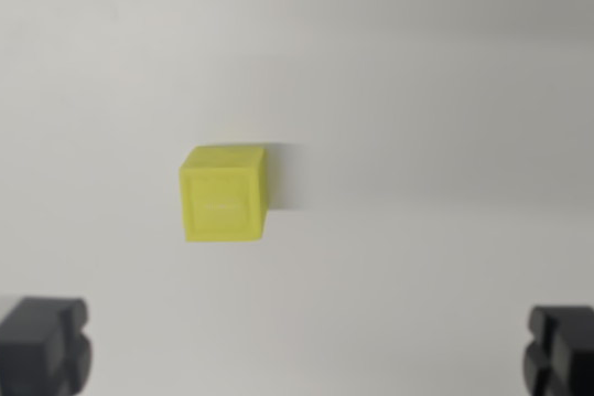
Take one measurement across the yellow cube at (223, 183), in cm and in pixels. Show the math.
Actual span ≈ 7.2 cm
Endpoints: (222, 147), (225, 241)
Apparent span = √((225 - 222)² + (241 - 147)²) = 94 px
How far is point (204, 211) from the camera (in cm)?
38.4
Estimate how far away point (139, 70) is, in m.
0.412
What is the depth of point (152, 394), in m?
0.486
